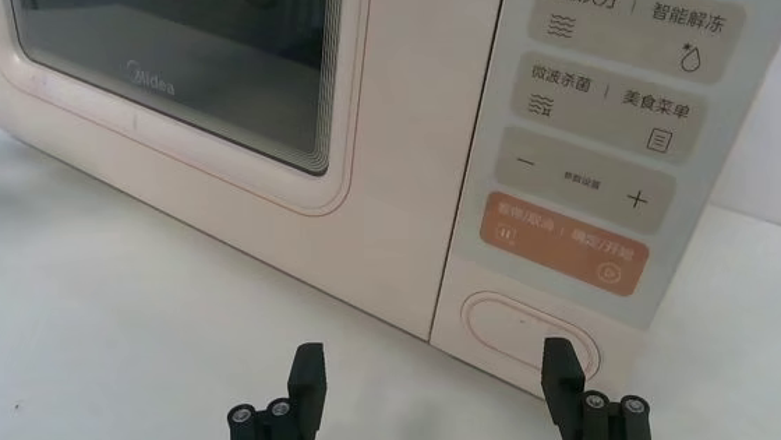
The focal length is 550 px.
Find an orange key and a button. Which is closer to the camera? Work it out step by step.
Orange key: pixel (566, 250), depth ≈ 19.7 cm
Button: pixel (526, 333), depth ≈ 22.0 cm
Comparison: 19.7 < 22.0
Closer to the camera: orange key
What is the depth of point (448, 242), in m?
0.221
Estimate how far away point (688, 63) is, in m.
0.157
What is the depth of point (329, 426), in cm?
22.1
